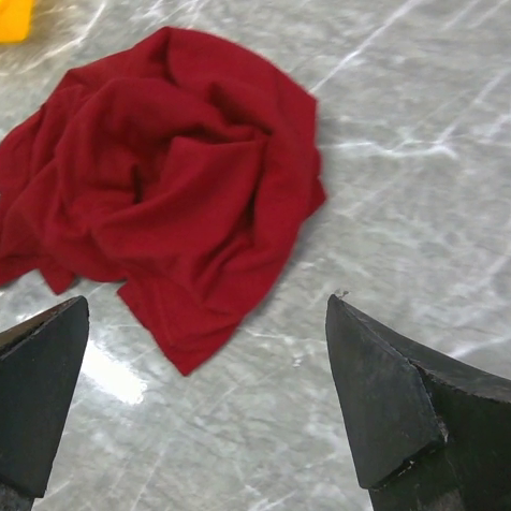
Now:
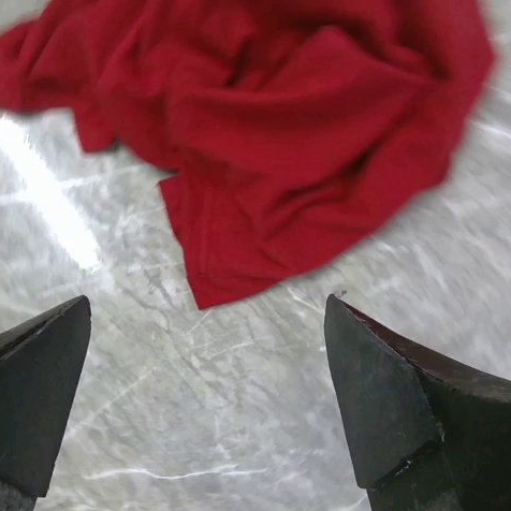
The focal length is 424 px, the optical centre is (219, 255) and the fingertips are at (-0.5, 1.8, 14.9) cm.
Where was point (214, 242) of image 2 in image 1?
[172, 318]
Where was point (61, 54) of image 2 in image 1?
[14, 232]
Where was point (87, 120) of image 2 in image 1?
[50, 271]
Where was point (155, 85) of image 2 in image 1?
[83, 225]
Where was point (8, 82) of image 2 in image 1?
out of view
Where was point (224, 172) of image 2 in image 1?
[154, 264]
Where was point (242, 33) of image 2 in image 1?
[128, 165]
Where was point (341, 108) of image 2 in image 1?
[211, 184]
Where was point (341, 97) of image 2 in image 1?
[205, 177]
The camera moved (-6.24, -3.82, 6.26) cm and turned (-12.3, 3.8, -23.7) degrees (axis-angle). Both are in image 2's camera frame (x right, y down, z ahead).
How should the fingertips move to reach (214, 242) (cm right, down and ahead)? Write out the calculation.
In image 1: (172, 318)
Lens distortion: small
With the camera's turn undone = (172, 318) rotated by (12.3, -3.8, 23.7) degrees = (141, 199)
Disparity in x = 141 − 214 = -73 px
Pixels from centre = 141 − 219 = -78 px
Depth = (focal length × move right − pixels from centre × move ahead) ÷ disparity = (424 × (-6.24) − (-78) × 6.26) ÷ (-73) = (-2645.76 − (-488.28)) ÷ (-73) = -2157.48 ÷ (-73) = 29.6 cm
Right of the camera = (x − centre x) × depth ÷ focal length = (214 − 219) × 29.6 ÷ 424 = -0.3 cm
Down from the camera = (y − centre y) × depth ÷ focal length = (242 − 255) × 29.6 ÷ 424 = -0.9 cm
Offset = (right, down, depth) − fingertips = (-0.3, -0.9, 29.6) − (-0.5, 1.8, 14.9) = (0.2, -2.7, 14.7) cm
Is that point where the fingertips would close? no
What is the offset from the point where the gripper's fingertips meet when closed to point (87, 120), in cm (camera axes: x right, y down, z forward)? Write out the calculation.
In image 1: (50, 271)
Lens distortion: small
With the camera's turn undone = (50, 271) rotated by (12.3, -3.8, 23.7) degrees = (39, 100)
Disparity in x = 39 − 87 = -48 px
Pixels from centre = 39 − 219 = -180 px
Depth = (focal length × move right − pixels from centre × move ahead) ÷ disparity = (424 × (-6.24) − (-180) × 6.26) ÷ (-48) = (-2645.76 − (-1126.8)) ÷ (-48) = -1518.96 ÷ (-48) = 31.6 cm
Right of the camera ≈ -10.0 cm
Down from the camera ≈ -10.2 cm
Offset = (right, down, depth) − fingertips = (-10.0, -10.2, 31.6) − (-0.5, 1.8, 14.9) = (-9.5, -12.0, 16.7) cm
Is that point where the fingertips would close? no
